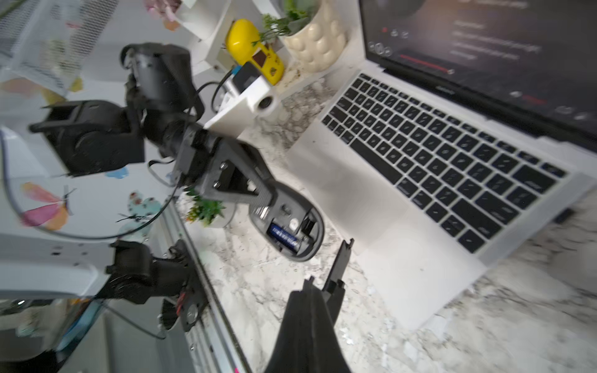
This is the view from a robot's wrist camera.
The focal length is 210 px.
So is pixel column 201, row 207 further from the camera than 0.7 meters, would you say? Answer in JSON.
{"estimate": false}
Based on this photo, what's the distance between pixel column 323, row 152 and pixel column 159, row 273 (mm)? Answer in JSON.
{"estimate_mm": 375}
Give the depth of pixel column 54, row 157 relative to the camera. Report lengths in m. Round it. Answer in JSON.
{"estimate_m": 0.20}
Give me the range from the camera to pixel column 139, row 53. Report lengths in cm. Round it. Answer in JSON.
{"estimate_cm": 20}
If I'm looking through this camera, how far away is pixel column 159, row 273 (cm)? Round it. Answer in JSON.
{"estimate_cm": 40}
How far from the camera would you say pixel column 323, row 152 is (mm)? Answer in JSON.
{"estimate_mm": 346}
